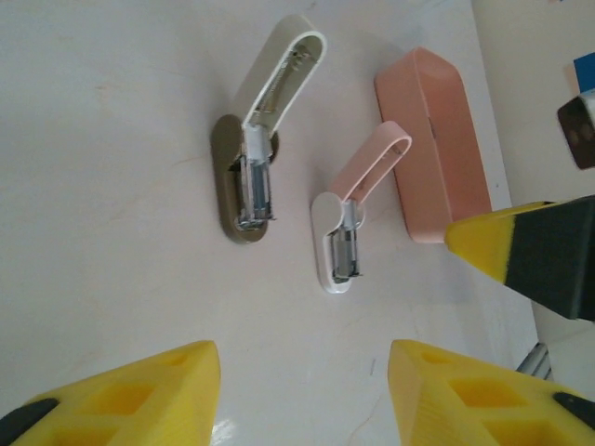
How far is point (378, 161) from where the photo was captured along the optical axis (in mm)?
226

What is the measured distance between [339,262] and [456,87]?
0.280 metres

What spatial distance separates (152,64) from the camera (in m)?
0.178

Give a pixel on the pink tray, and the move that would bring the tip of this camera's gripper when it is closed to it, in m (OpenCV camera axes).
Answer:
[432, 139], offset (0.111, -0.104, 0.212)

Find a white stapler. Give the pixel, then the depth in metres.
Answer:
(256, 167), 0.190 metres

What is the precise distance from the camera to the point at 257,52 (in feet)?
0.769

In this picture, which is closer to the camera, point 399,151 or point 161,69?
point 161,69

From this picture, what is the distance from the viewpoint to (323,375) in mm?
227

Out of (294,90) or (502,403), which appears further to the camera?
(294,90)

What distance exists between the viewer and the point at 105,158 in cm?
15.4

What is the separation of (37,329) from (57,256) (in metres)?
0.026

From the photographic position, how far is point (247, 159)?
186mm

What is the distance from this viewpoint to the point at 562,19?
25.66 inches

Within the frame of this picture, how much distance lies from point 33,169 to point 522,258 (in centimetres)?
21.9

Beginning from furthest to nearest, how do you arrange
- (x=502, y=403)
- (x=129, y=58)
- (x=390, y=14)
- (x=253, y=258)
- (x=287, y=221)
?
1. (x=390, y=14)
2. (x=287, y=221)
3. (x=253, y=258)
4. (x=129, y=58)
5. (x=502, y=403)

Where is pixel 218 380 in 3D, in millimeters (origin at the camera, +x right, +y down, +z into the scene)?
(-21, 41, 94)

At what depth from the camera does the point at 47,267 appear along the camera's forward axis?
0.132 m

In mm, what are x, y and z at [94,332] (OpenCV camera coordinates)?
(-79, 42, 140)

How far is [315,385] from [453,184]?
29.7cm
